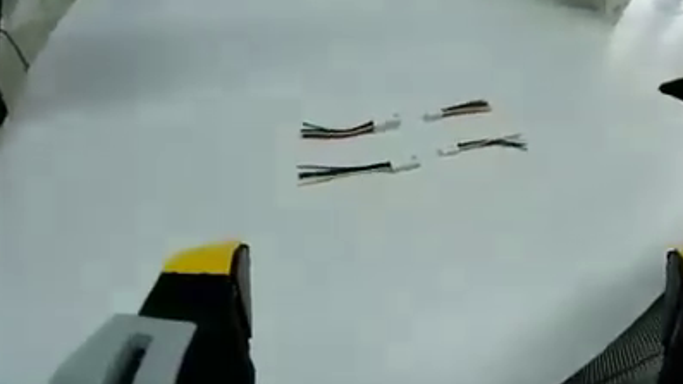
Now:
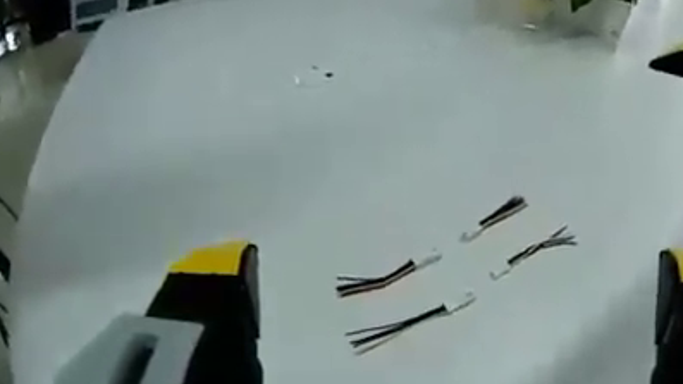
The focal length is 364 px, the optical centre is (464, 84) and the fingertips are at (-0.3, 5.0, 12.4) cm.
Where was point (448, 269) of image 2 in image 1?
[402, 137]
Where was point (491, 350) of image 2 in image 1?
[422, 210]
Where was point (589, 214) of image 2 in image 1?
[548, 130]
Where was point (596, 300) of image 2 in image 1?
[534, 198]
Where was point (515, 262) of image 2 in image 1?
[464, 147]
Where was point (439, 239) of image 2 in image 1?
[402, 111]
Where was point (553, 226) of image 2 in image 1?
[508, 130]
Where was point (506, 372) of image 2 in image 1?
[431, 233]
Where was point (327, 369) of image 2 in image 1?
[274, 194]
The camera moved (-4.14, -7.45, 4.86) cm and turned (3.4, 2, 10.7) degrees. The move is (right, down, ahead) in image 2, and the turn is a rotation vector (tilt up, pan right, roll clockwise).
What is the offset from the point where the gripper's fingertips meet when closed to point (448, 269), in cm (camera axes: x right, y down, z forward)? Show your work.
Match in image 1: (402, 137)
Lens distortion: too large to triangulate
Depth: about 27.3 cm
Right of the camera: about -1.3 cm
Down from the camera: about 15.3 cm
Offset = (right, down, depth) - fingertips = (-1.3, 15.3, 27.3) - (-0.3, 5.0, 12.4) = (-1.0, 10.3, 14.9) cm
Is that point where the fingertips would close? no
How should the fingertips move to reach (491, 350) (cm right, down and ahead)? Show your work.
Match in image 1: (422, 210)
Lens distortion: too large to triangulate
Depth: about 21.2 cm
Right of the camera: about 2.0 cm
Down from the camera: about 19.3 cm
Offset = (right, down, depth) - fingertips = (2.0, 19.3, 21.2) - (-0.3, 5.0, 12.4) = (2.3, 14.3, 8.8) cm
Is that point where the fingertips would close? no
